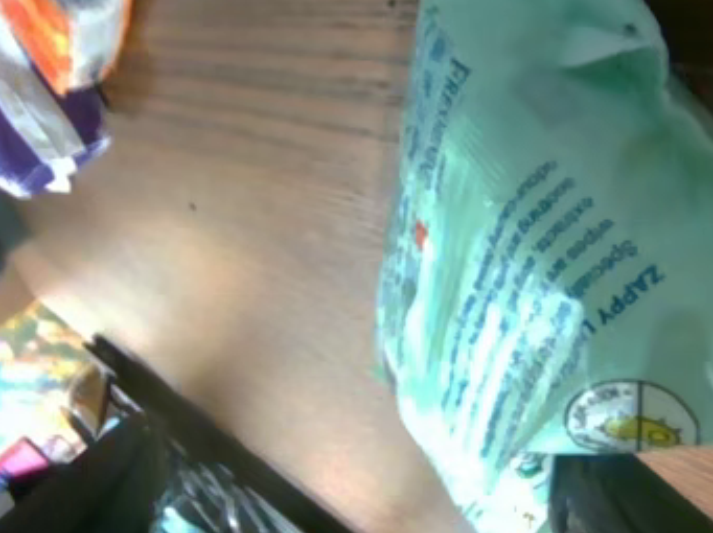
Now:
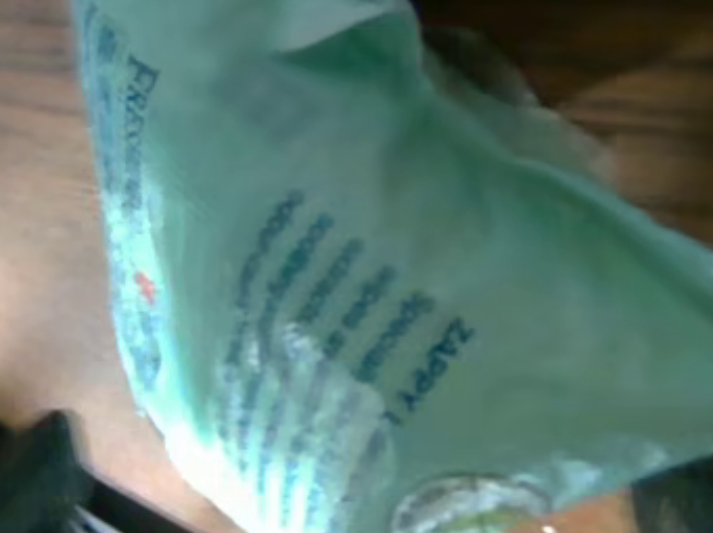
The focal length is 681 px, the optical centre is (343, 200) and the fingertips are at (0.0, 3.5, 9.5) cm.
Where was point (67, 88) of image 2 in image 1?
[354, 109]
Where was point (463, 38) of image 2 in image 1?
out of view
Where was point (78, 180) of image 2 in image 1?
[341, 189]
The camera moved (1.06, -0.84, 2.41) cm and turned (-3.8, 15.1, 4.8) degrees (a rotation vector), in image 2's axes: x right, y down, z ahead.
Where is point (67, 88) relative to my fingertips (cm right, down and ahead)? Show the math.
In image 1: (354, 109)
Lens distortion: small
With the camera's turn undone = (354, 109) rotated by (3.8, -15.1, -4.8) degrees = (160, 66)
Shift in x = 160 - 67 = 93 px
Pixels from centre = 160 - 343 = -183 px
Depth = (focal length × move right - pixels from centre × move ahead) / shift = (681 × 1.06 - (-183) × 2.41) / 93 = (721.86 - (-441.03)) / 93 = 1162.89 / 93 = 12.5 cm
Right of the camera = (x - centre x) × depth / focal length = (67 - 343) × 12.5 / 681 = -5.1 cm
Down from the camera = (y - centre y) × depth / focal length = (88 - 200) × 12.5 / 681 = -2.1 cm
Offset = (right, down, depth) - fingertips = (-5.1, -2.1, 12.5) - (0.0, 3.5, 9.5) = (-5.1, -5.6, 3.0) cm
Between the fingers? no
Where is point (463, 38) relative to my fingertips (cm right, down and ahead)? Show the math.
In image 1: out of view, so can't triangulate
Depth ≈ 7.5 cm
Right of the camera = (x - centre x) × depth / focal length = (463 - 343) × 7.5 / 681 = 1.3 cm
Down from the camera = (y - centre y) × depth / focal length = (38 - 200) × 7.5 / 681 = -1.8 cm
Offset = (right, down, depth) - fingertips = (1.3, -1.8, 7.5) - (0.0, 3.5, 9.5) = (1.3, -5.3, -2.0) cm
Between the fingers? no
